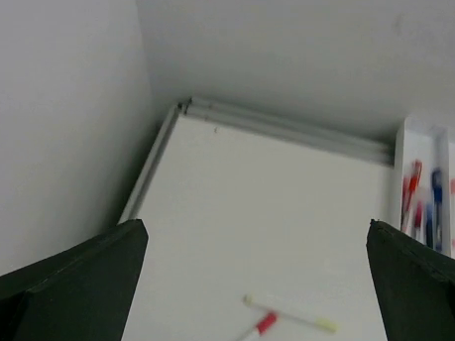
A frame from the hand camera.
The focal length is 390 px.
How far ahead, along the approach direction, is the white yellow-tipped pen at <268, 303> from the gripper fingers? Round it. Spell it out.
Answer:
five inches
